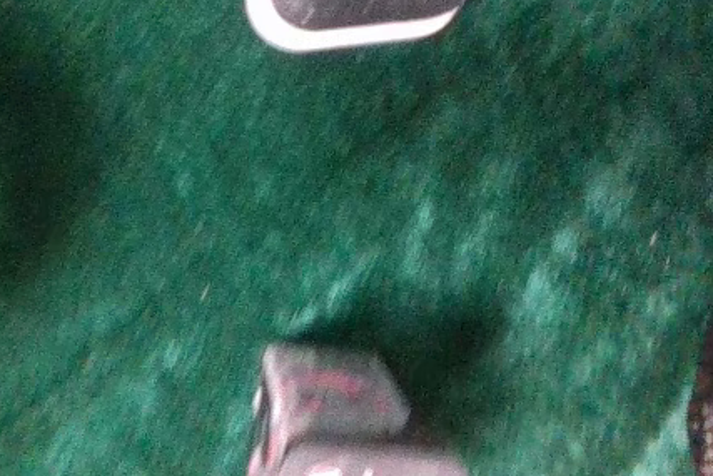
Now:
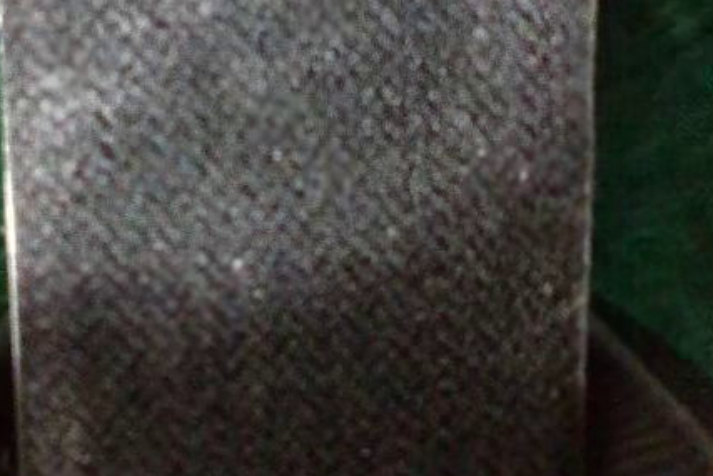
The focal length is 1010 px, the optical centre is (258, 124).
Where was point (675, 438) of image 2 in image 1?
on the gripper
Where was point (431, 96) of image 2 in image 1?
out of view
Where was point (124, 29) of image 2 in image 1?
out of view
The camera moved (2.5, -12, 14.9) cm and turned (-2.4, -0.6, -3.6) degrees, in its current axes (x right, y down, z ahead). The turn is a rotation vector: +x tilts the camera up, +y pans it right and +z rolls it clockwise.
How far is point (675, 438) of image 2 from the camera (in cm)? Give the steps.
In image 1: it moves with the camera, so can't triangulate
Estimated depth ≈ 8.4 cm
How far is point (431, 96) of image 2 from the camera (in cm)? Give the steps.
In image 1: out of view, so can't triangulate
Estimated depth ≈ 9.0 cm
